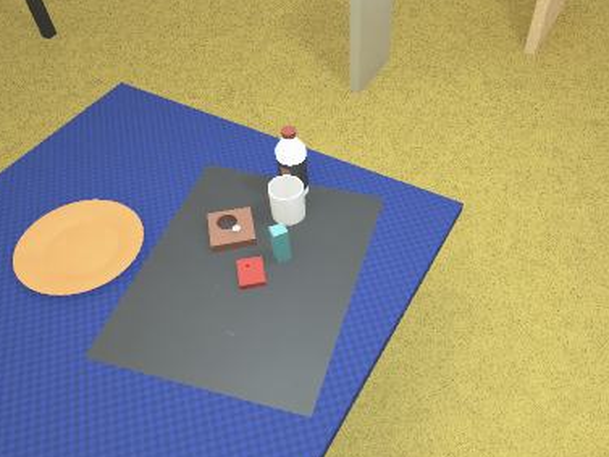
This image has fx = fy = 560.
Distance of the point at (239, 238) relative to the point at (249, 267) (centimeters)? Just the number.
7.6
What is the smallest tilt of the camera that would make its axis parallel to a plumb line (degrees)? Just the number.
42
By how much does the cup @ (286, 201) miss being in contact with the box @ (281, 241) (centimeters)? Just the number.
6.8
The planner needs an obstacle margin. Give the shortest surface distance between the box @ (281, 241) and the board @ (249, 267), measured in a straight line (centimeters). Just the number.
2.5
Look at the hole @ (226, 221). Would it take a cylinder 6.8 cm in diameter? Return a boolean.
false
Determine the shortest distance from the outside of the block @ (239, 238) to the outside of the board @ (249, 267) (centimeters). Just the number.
4.2
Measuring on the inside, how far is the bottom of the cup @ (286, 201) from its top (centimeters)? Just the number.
7.2
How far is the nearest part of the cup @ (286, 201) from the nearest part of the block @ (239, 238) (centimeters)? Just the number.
4.3
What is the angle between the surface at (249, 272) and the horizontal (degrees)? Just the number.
0
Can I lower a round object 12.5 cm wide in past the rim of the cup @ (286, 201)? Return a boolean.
false
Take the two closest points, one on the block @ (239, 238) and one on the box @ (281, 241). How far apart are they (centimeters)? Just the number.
4.4
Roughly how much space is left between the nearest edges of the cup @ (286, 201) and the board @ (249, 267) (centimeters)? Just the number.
10.4
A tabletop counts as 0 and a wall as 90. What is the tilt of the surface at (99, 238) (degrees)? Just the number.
0
